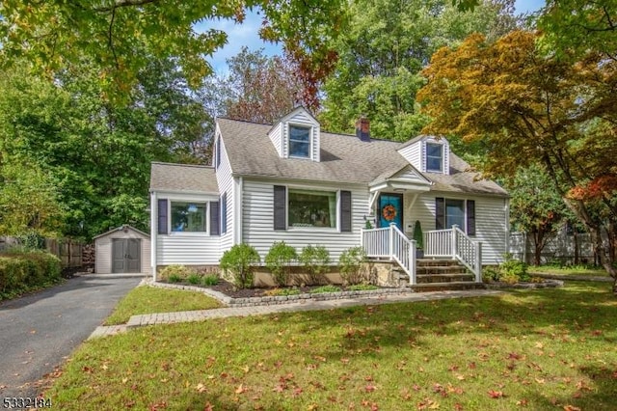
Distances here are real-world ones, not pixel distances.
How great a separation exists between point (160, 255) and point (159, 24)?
395 inches

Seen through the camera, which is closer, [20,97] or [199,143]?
[20,97]

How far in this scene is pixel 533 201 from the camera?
18938 mm

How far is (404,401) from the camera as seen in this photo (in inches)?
148

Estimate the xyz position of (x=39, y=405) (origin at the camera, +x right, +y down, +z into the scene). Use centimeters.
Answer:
(-266, 198, 378)

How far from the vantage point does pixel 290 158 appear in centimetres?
1342

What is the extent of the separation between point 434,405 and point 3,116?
26.5 metres

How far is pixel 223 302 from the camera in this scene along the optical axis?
8977mm

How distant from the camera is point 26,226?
17031mm

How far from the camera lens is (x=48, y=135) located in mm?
22438

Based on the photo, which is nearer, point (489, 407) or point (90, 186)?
point (489, 407)

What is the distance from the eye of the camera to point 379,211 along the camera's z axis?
1359cm

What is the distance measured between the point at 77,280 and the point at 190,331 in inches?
512

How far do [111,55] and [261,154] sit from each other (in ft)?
24.6

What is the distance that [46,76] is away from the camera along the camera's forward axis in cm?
620

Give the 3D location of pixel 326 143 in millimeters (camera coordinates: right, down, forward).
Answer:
(712, -2482, 15281)

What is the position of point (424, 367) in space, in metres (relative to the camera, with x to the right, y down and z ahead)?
(1.41, 1.96, 4.65)

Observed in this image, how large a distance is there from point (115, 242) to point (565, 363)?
20431 mm

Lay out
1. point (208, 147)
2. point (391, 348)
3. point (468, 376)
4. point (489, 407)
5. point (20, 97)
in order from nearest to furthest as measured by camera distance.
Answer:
point (489, 407), point (468, 376), point (391, 348), point (20, 97), point (208, 147)

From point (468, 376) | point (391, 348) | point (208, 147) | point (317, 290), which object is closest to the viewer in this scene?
point (468, 376)

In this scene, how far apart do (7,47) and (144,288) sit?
26.4 feet

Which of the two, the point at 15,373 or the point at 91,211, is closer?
the point at 15,373

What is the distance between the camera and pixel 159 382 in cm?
425
